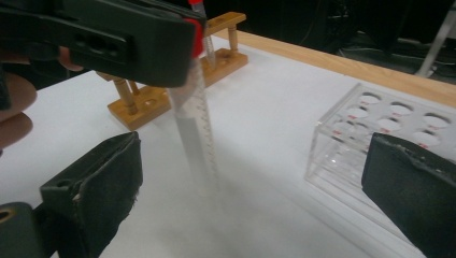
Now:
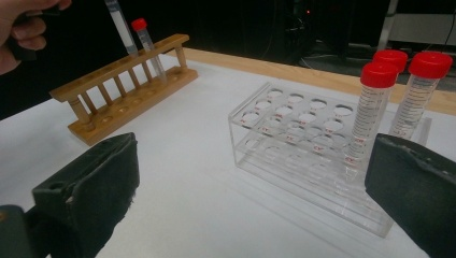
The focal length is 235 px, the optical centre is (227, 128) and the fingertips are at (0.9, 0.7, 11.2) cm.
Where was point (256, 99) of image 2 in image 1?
[346, 104]
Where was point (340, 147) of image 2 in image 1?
out of view
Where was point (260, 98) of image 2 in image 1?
[351, 103]
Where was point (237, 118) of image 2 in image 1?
[327, 128]
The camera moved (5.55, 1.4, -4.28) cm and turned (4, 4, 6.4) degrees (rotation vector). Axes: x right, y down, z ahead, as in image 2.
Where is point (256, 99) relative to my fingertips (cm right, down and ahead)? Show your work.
Match in image 1: (346, 104)
Lens distortion: small
Without the rotation = (346, 104) rotated by (-4, -4, -6.4) degrees = (323, 109)
Shift in x = 323 - 256 = 67 px
Pixels from centre = 323 - 227 = 96 px
Depth = (focal length · move right - pixels from centre · move ahead) / shift = (235 · 5.55 - 96 · (-4.28)) / 67 = (1304.25 - (-410.88)) / 67 = 1715.13 / 67 = 25.6 cm
Right of the camera = (x - centre x) · depth / focal length = (256 - 227) · 25.6 / 235 = 3.2 cm
Down from the camera = (y - centre y) · depth / focal length = (99 - 128) · 25.6 / 235 = -3.2 cm
From the fingertips = (right, down, depth) - fingertips = (3.2, -3.2, 25.6) - (0.9, 0.7, 11.2) = (2.3, -3.9, 14.4) cm
Would closing now pinch that exact spot? no
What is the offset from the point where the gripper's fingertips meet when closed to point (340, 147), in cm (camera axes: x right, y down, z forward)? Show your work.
Match in image 1: out of view, so can't triangulate
Depth ≈ 18.5 cm
Right of the camera = (x - centre x) · depth / focal length = (340 - 227) · 18.5 / 235 = 8.9 cm
Down from the camera = (y - centre y) · depth / focal length = (147 - 128) · 18.5 / 235 = 1.5 cm
From the fingertips = (right, down, depth) - fingertips = (8.9, 1.5, 18.5) - (0.9, 0.7, 11.2) = (8.0, 0.8, 7.3) cm
Would closing now pinch that exact spot? no
